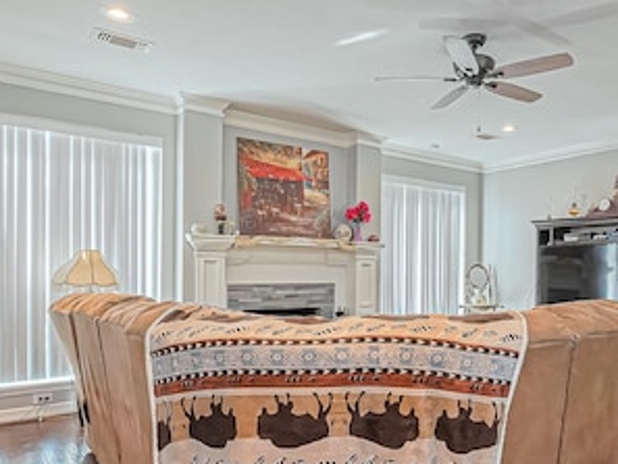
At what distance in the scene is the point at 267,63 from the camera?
14.0 ft

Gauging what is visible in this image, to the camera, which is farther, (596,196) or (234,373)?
(596,196)

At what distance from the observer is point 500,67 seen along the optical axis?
3651mm

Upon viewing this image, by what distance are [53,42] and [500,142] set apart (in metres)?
4.17

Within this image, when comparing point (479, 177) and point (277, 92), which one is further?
point (479, 177)

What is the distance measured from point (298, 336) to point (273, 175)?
157 inches

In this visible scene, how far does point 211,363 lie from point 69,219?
3.49m

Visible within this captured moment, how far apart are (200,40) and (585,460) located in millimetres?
3357

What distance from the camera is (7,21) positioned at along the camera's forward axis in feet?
12.9

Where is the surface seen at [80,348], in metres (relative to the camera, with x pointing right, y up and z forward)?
(-1.15, -0.63, 3.26)

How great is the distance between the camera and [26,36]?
4129mm

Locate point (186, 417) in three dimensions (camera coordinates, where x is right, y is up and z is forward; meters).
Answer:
(-0.36, -0.58, 1.82)

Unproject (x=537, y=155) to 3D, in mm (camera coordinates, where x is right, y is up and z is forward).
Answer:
(2780, 935, 6414)

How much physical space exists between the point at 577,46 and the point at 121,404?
327 cm

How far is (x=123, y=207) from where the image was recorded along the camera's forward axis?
5.13 metres

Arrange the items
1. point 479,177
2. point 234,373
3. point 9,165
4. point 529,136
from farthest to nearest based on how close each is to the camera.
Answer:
point 479,177 > point 529,136 > point 9,165 > point 234,373

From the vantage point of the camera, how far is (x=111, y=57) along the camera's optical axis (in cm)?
438

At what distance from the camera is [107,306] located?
2853mm

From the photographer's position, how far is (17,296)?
4.72 metres

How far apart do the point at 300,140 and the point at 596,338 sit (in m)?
4.32

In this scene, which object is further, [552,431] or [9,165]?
[9,165]

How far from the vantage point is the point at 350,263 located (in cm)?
587

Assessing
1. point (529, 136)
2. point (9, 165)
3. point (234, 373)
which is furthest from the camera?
point (529, 136)
